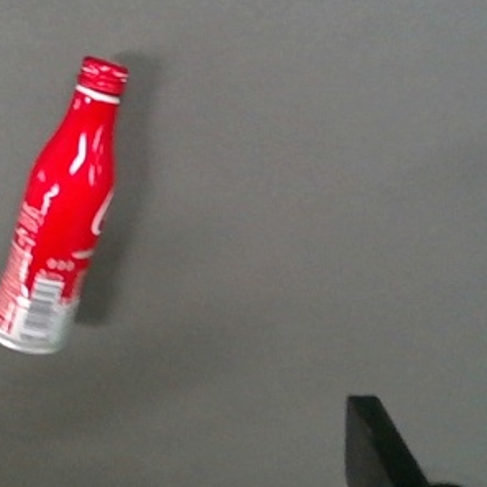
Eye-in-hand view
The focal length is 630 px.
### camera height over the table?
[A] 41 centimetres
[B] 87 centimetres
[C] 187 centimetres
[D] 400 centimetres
A

